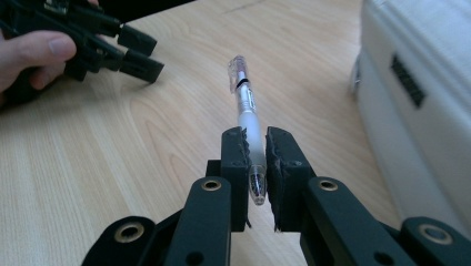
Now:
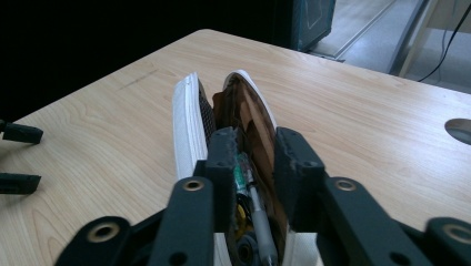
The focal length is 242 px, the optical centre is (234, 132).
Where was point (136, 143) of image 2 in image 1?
[257, 71]
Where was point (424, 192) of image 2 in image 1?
out of view
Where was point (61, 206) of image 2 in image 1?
[178, 123]
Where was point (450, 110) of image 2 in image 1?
out of view
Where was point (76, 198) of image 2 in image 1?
[194, 118]
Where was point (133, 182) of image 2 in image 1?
[263, 113]
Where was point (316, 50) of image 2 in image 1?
hidden
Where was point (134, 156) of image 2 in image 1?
[259, 85]
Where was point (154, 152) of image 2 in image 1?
[284, 85]
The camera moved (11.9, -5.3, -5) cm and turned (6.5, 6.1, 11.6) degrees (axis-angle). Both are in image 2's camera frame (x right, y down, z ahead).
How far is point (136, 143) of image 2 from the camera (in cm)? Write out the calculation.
Match in image 1: (257, 71)
Lens distortion: small
Corrected for the turn = (257, 71) rotated by (-6.5, -6.1, -11.6) degrees = (221, 99)
Shift in x = 221 - 136 = 85 px
Pixels from centre = 221 - 234 = -13 px
Depth = (focal length * move right - pixels from centre * move ahead) / shift = (242 * 11.9 - (-13) * (-5)) / 85 = (2879.8 - 65) / 85 = 2814.8 / 85 = 33.1 cm
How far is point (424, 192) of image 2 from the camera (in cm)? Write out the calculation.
Match in image 1: out of view, so can't triangulate
Depth ~ 23.6 cm
